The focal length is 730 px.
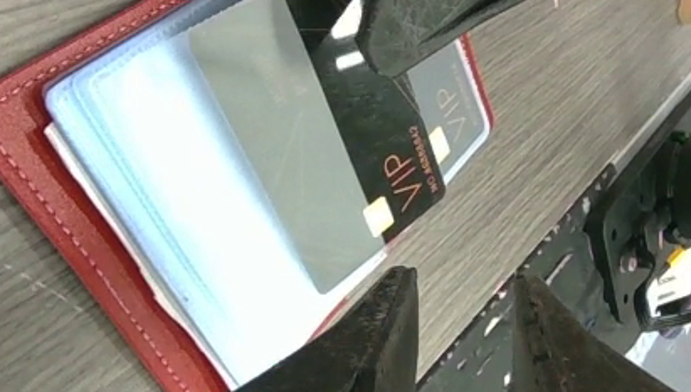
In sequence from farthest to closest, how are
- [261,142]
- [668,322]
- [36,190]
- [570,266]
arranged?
[668,322] → [570,266] → [261,142] → [36,190]

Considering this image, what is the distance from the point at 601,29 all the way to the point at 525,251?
0.130m

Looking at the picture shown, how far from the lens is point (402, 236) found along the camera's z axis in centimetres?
25.5

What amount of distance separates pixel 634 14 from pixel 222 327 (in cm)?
30.8

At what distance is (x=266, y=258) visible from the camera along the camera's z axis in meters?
0.199

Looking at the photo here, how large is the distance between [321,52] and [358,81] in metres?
0.015

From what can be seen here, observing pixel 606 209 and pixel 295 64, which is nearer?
pixel 295 64

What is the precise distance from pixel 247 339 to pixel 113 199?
0.051 meters

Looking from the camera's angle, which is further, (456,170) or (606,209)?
(606,209)

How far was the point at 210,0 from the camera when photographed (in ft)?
0.617

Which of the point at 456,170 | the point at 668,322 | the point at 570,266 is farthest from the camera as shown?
the point at 668,322

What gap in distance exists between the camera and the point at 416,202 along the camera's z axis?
9.08 inches

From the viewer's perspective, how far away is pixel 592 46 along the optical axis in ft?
1.159

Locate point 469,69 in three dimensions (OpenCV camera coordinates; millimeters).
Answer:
(45, -45, 257)

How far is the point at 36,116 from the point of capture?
0.534 feet

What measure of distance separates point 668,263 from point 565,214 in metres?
0.116

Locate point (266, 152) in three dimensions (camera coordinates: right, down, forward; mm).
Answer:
(-20, -11, 196)

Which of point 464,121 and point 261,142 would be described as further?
point 464,121

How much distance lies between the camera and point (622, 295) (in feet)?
1.215

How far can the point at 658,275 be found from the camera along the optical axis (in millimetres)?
401

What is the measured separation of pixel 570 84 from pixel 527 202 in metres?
0.067

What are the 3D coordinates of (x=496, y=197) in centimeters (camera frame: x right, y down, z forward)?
(6.3, 0.1, 29.5)

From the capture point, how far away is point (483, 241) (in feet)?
0.951
